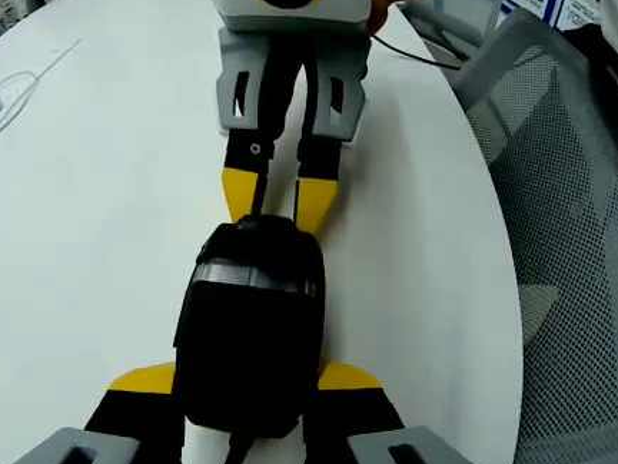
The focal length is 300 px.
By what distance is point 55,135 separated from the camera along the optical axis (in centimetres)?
21.6

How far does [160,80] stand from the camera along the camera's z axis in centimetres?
26.9

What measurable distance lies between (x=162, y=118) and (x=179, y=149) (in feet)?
0.164

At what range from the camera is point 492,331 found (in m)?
0.184

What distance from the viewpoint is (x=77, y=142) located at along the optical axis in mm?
214

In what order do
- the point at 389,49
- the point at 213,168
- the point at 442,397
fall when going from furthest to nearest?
the point at 389,49 > the point at 213,168 > the point at 442,397

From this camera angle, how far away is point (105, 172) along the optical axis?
201 millimetres

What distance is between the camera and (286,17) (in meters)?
0.117

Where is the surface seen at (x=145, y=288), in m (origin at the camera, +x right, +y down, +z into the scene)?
(-0.099, 0.036, 0.164)

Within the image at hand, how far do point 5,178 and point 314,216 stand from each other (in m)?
0.303

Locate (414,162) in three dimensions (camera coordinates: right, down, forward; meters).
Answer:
(0.093, -0.058, 0.247)

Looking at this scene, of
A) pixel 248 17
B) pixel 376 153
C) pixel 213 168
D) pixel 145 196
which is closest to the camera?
pixel 248 17

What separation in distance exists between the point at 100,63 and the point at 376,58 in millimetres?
370

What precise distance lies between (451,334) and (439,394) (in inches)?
1.59

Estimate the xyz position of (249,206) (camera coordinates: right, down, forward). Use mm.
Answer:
(-33, -14, 166)

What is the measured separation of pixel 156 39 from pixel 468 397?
52.5cm

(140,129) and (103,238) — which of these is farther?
(140,129)

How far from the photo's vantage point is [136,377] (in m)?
0.081

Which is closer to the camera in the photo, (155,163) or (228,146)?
(228,146)

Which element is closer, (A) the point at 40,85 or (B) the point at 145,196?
(B) the point at 145,196

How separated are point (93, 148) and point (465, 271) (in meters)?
0.324

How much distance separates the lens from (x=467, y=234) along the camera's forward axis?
8.64 inches

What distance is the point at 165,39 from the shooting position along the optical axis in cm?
32.6
